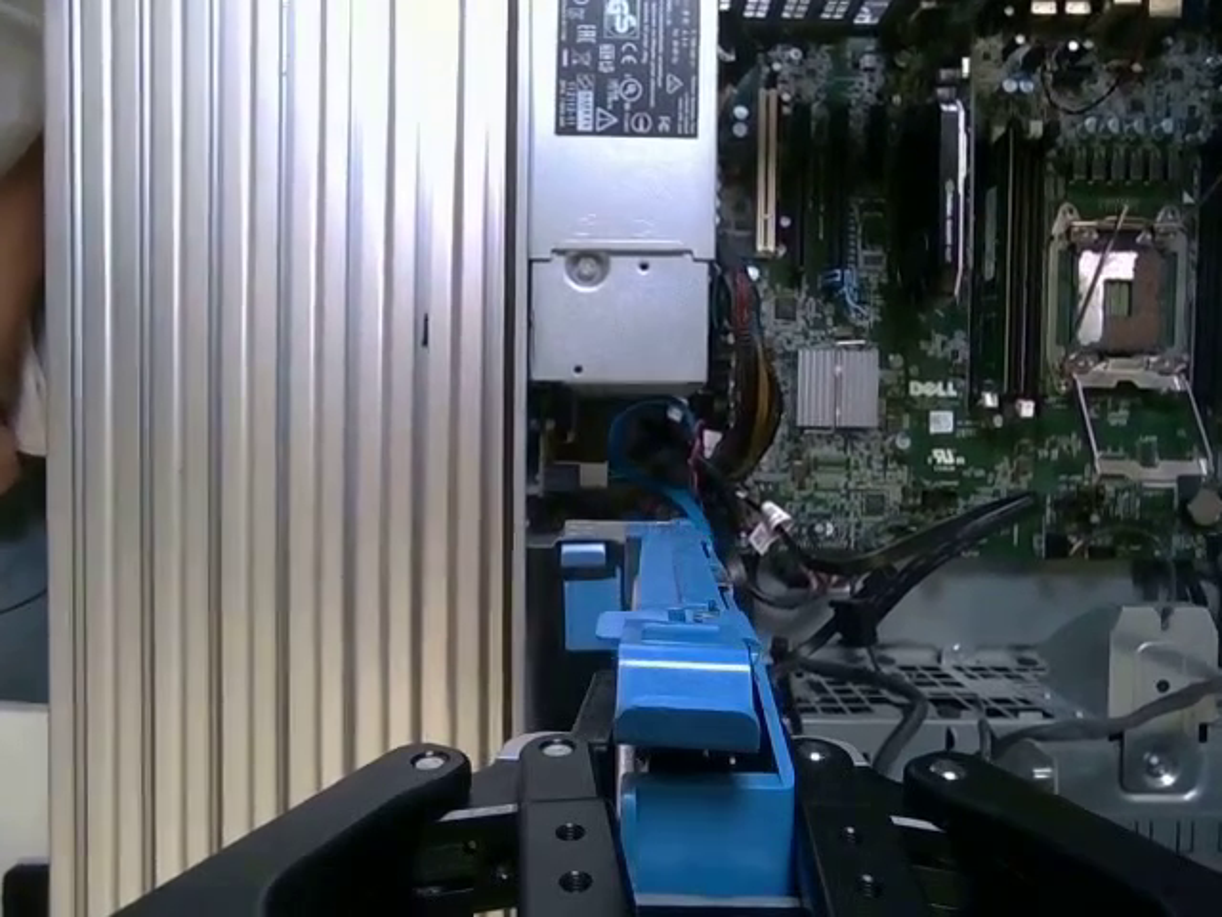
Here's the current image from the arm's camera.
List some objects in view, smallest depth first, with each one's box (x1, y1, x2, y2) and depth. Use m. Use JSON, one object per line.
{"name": "black cable", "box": [794, 493, 1039, 655], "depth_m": 0.242}
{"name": "silver power supply", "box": [529, 0, 718, 392], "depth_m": 0.261}
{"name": "black cable", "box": [993, 676, 1222, 758], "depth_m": 0.299}
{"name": "black cable", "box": [691, 443, 747, 539], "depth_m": 0.335}
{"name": "green motherboard", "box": [752, 38, 1218, 560], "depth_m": 0.410}
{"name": "black cable", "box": [737, 579, 817, 609], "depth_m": 0.412}
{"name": "black cable", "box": [1071, 523, 1180, 602], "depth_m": 0.413}
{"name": "black cable", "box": [1180, 564, 1211, 608], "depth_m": 0.423}
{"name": "corrugated metal panel", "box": [48, 0, 521, 915], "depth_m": 0.431}

